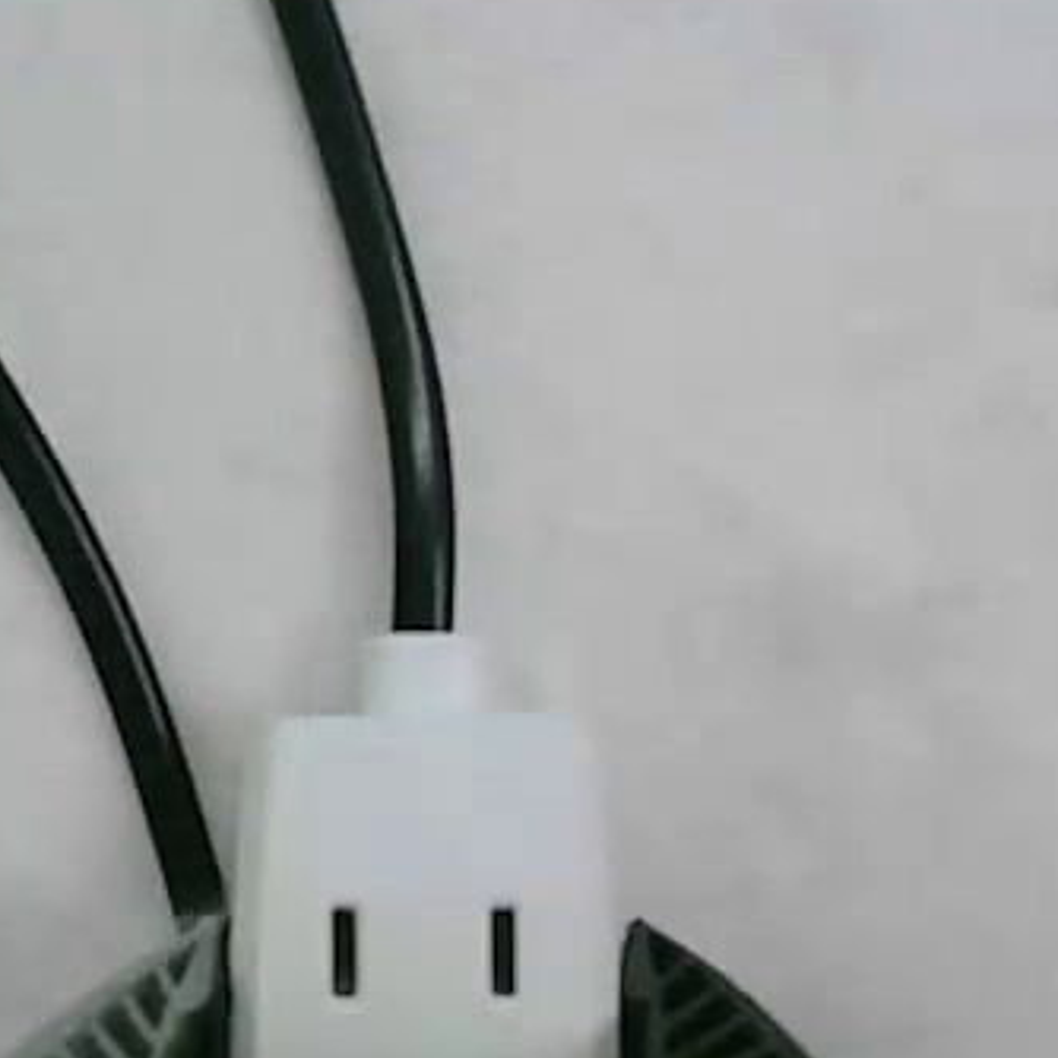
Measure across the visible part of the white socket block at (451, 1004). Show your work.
True span ≈ 2.9 cm
Edges: (235, 1004), (616, 1004)
Span in pixels = 616 − 235 = 381 px
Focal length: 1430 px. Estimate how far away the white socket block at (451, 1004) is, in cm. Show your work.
Distance = focal length × true span / span in pixels = 1430 × 2.9 / 381 = 10.9 cm
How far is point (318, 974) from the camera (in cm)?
10.9
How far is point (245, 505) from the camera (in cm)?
12.9
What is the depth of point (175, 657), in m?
0.131
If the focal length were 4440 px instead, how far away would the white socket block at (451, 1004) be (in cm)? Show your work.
Distance = focal length × true span / span in pixels = 4440 × 2.9 / 381 = 33.8 cm
